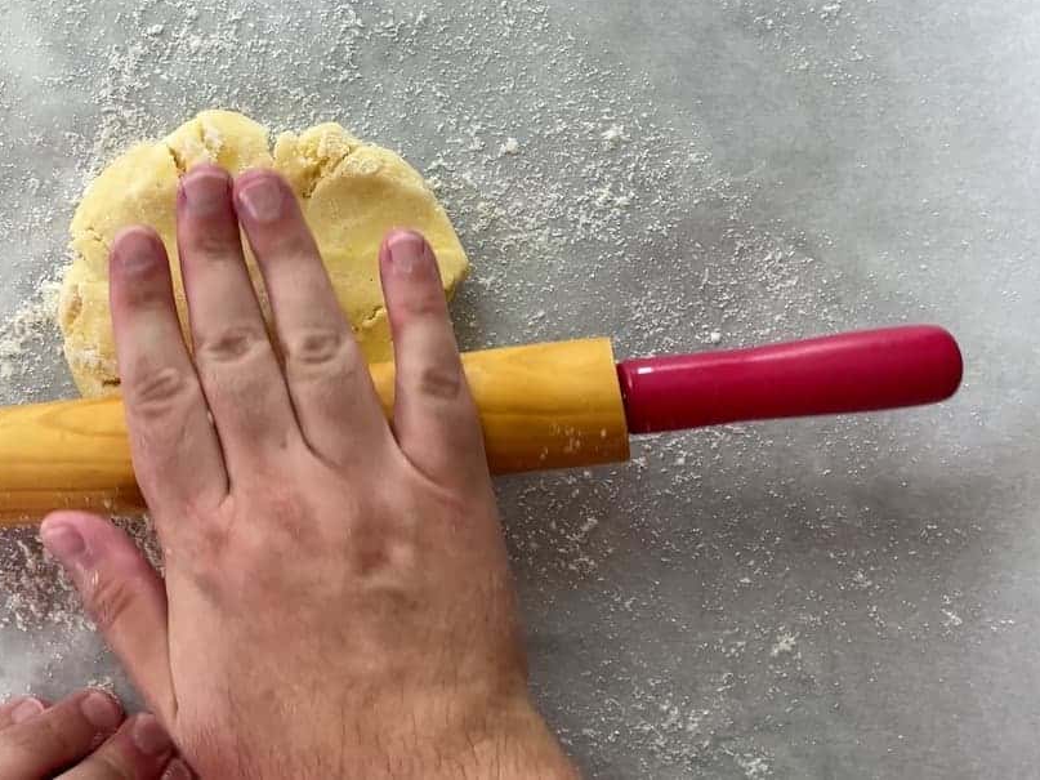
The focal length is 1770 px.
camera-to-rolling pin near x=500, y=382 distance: 49.0 centimeters
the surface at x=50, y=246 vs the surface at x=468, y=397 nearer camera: the surface at x=468, y=397
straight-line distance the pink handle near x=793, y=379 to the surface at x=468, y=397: 8.7 centimeters
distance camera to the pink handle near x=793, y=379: 47.6 centimeters
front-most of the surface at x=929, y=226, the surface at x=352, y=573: the surface at x=352, y=573
